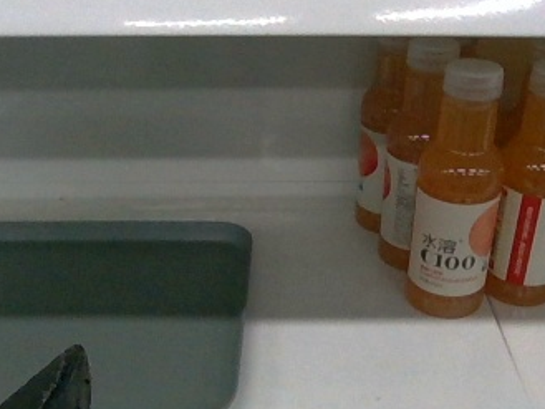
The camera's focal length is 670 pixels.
Question: What's the distance to the spot at pixel [303, 206] from the camera position (cm)?
Answer: 67.7 centimeters

Question: Give the depth of the orange juice bottles @ [534, 192] relative to the camera. (in cm)
Answer: 49.0 centimeters

Question: How far does the camera sit from the spot at pixel [411, 380] (cm)?
Answer: 46.4 centimeters

Question: How much farther away does the spot at pixel [55, 229] sit than the spot at pixel [199, 327] (cm)?
Answer: 12.9 centimeters

Question: Please compute the straight-line distance between the orange juice bottles @ [534, 192] and the spot at pixel [310, 328]. (in cm)
Answer: 19.8 centimeters

